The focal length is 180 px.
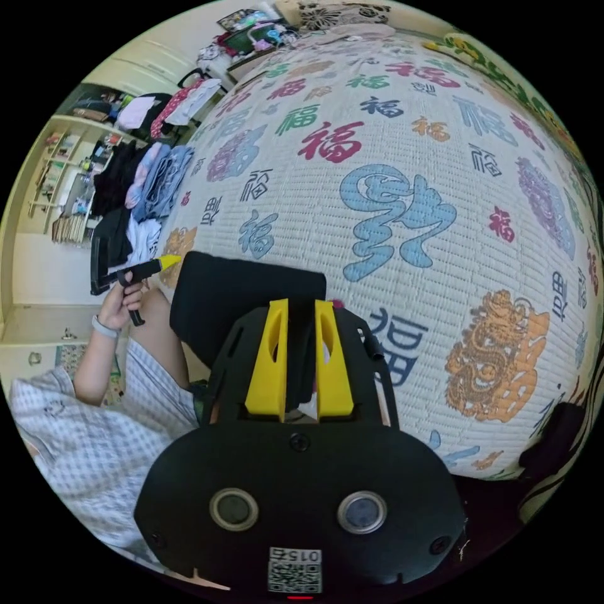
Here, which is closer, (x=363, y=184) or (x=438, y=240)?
(x=438, y=240)

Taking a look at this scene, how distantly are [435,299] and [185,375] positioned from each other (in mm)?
535

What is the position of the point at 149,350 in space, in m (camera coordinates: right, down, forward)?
(-0.365, 0.103, 0.316)

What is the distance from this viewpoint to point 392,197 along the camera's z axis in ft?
0.569

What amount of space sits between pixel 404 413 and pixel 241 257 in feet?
1.031

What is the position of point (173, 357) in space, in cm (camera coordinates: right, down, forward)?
(-32.8, 12.6, 36.3)

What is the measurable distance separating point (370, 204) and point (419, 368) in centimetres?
20.0

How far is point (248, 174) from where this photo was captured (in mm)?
270

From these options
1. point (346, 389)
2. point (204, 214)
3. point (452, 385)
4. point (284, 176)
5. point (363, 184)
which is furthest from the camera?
point (204, 214)

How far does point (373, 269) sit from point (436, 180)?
0.492ft

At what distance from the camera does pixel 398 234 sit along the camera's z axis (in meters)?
0.174

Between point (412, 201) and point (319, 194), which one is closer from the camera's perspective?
point (412, 201)

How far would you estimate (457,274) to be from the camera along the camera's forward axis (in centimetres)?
14.7

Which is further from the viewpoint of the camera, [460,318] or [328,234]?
[328,234]

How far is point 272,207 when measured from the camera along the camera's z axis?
244 millimetres

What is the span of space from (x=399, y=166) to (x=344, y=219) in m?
0.111

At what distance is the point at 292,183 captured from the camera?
0.752ft

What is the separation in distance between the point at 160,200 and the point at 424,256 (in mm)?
659

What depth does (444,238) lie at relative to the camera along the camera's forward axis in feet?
0.497

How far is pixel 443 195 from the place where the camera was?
0.480 feet

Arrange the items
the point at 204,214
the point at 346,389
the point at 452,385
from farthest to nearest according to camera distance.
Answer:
1. the point at 204,214
2. the point at 452,385
3. the point at 346,389

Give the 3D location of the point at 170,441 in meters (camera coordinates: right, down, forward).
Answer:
(-0.253, 0.256, 0.216)

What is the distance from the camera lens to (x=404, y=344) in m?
0.172
